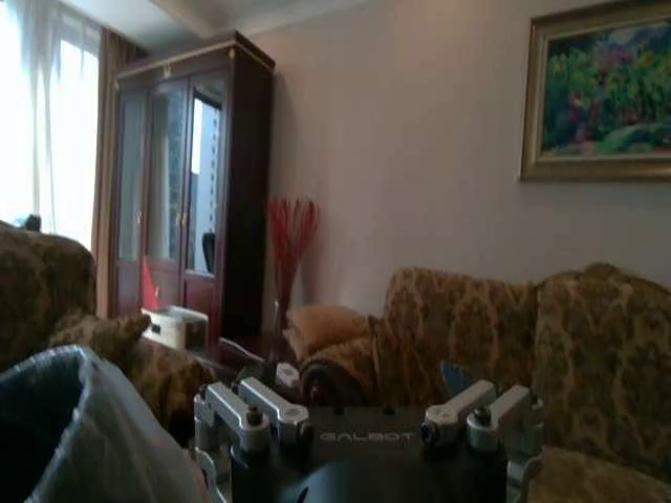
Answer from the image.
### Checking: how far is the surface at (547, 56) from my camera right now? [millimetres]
1790 millimetres

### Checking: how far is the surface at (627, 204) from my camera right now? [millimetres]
1644 millimetres

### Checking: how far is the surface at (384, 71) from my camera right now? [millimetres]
2272 millimetres

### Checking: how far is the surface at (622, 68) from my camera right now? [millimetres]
1650 millimetres

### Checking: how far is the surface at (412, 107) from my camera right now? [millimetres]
2176 millimetres

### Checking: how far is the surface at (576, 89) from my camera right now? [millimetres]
1735 millimetres

